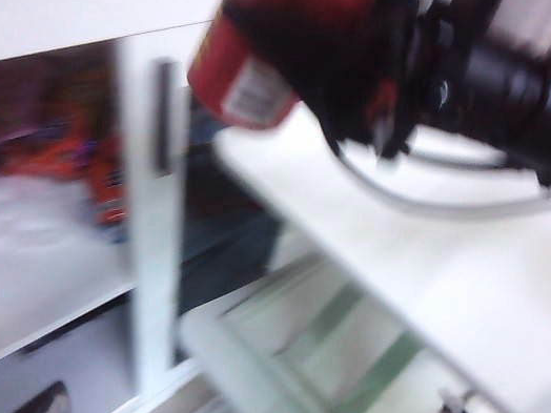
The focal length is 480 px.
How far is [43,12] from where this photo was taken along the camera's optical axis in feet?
1.238

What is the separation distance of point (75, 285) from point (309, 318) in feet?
1.284

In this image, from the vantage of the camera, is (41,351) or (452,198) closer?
(452,198)

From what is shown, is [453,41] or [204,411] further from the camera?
[204,411]

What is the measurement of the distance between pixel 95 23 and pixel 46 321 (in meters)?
0.417

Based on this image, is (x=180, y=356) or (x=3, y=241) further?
(x=180, y=356)

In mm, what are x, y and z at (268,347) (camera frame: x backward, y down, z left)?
(-799, 237, 11)

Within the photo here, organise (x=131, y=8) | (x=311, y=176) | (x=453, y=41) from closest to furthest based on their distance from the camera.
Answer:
(x=453, y=41)
(x=131, y=8)
(x=311, y=176)

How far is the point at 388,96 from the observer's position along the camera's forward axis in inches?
8.01

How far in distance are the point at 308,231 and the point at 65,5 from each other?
11.02 inches

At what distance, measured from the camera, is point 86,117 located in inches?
31.39

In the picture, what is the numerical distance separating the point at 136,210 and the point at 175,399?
0.682 metres

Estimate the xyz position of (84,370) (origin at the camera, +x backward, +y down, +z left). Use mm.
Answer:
(-1028, 347, 402)

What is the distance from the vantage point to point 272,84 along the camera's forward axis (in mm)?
246

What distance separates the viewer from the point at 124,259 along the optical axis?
2.438ft

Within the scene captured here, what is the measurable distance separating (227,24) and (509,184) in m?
0.477

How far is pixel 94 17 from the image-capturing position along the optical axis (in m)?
0.408

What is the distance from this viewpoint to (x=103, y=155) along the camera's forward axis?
80.5cm

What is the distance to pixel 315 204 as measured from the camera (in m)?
0.495

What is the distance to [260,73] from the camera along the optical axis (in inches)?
9.42

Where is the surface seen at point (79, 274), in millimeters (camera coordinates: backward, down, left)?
(-710, 100, 284)

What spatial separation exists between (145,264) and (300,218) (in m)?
0.308

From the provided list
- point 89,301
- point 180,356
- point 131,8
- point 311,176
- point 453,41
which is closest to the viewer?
point 453,41
